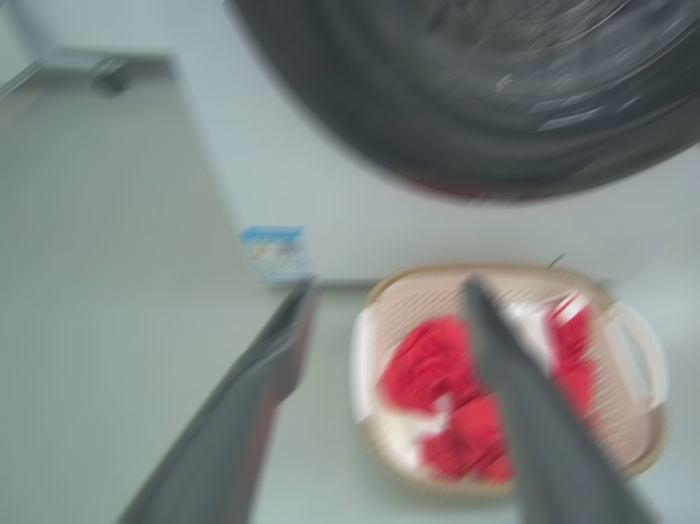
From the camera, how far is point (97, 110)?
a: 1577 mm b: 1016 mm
b
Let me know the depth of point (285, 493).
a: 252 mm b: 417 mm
b
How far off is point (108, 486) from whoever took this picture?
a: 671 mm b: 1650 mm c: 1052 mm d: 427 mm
d
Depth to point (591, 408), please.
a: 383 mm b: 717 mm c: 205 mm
a
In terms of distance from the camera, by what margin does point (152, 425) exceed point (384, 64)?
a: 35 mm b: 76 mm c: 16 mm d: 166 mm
d
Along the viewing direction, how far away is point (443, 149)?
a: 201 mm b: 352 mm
b
